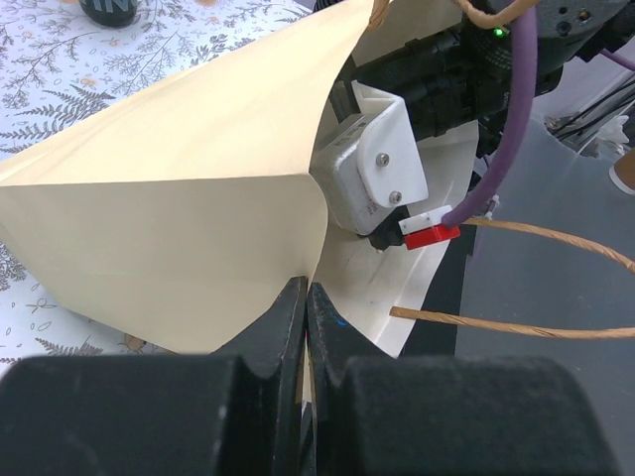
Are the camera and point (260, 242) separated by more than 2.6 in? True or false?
True
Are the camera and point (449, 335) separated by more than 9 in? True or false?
True
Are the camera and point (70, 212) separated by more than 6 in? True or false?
True
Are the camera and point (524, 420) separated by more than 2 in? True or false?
False
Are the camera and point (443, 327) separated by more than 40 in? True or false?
False
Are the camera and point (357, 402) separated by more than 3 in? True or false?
False
